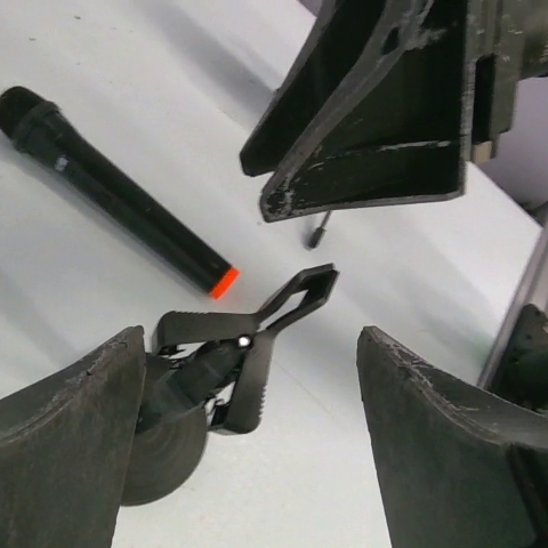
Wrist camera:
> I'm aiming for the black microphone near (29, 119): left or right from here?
left
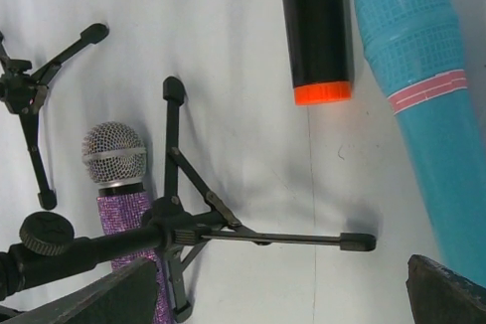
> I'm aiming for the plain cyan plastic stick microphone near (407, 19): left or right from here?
right
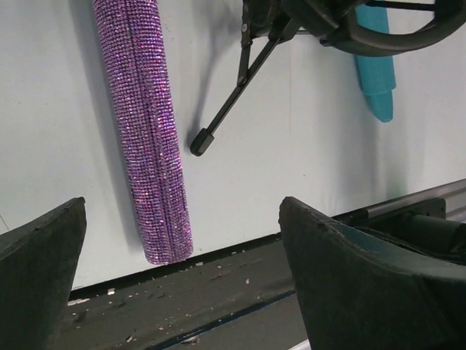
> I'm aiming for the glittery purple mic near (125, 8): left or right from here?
left
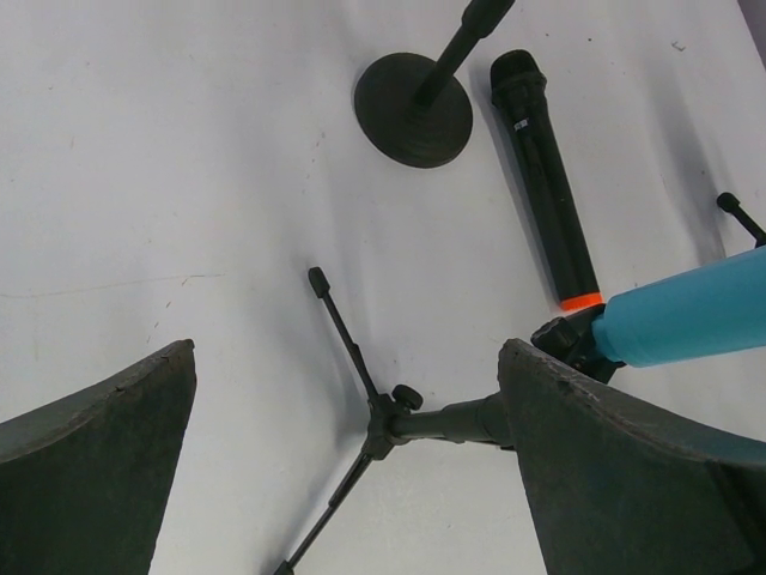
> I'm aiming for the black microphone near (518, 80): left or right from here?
right
